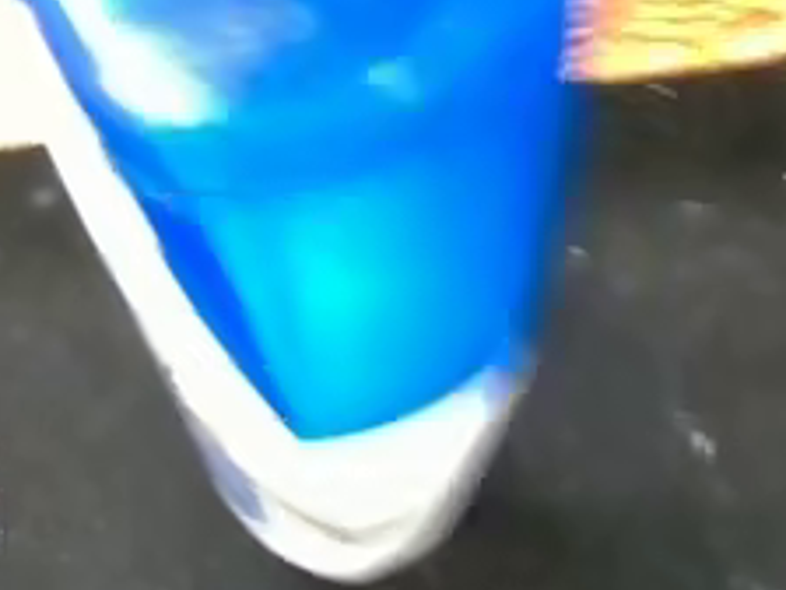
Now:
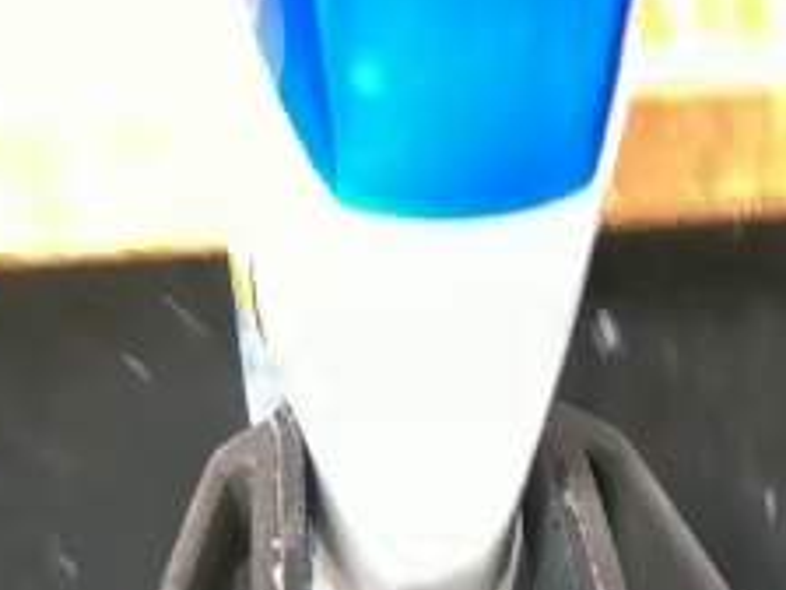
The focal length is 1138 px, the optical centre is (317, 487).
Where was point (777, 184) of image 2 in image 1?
[705, 31]
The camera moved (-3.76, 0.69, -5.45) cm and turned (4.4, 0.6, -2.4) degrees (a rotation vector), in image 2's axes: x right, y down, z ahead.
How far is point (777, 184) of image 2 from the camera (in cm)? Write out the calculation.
In image 1: (705, 31)
Lens distortion: small
With the camera's turn undone = (705, 31) rotated by (-4.4, -0.6, 2.4) degrees = (698, 147)
Shift in x = 698 - 777 = -79 px
Pixels from centre = 698 - 317 = 381 px
Depth = (focal length * move right - pixels from centre * move ahead) / shift = (1138 * (-3.76) - 381 * (-5.45)) / (-79) = (-4278.88 - (-2076.45)) / (-79) = -2202.43 / (-79) = 27.9 cm
